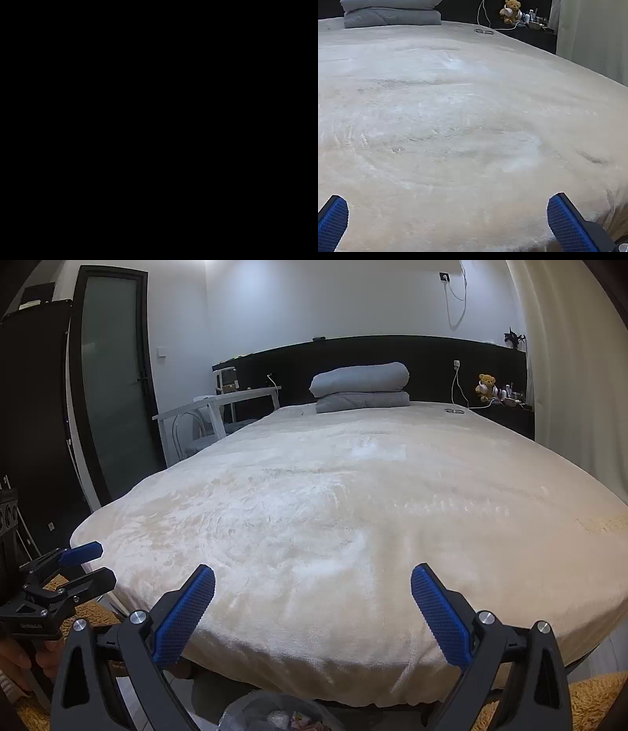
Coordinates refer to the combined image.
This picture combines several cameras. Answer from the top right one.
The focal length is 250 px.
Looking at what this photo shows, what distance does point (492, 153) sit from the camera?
343mm

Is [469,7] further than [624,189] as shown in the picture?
Yes

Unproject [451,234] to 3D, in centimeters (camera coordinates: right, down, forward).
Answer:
(-1.9, 10.4, 22.4)

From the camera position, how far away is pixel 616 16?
56.21 inches

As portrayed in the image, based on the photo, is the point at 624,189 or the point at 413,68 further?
the point at 413,68

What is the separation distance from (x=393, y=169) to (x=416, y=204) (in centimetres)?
5.9

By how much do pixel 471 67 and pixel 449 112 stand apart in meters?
0.291

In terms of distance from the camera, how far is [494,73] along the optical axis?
64.8 cm

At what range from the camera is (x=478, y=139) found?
0.357 metres

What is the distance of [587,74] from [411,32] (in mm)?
876

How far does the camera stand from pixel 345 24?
1.332 metres

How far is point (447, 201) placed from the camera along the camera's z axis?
0.839 feet

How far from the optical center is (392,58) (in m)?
0.633

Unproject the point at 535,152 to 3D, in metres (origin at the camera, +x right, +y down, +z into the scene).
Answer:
(0.092, 0.038, 0.359)

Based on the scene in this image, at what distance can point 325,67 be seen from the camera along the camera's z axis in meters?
0.519

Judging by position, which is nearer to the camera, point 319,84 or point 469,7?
point 319,84

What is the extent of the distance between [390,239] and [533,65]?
2.637ft
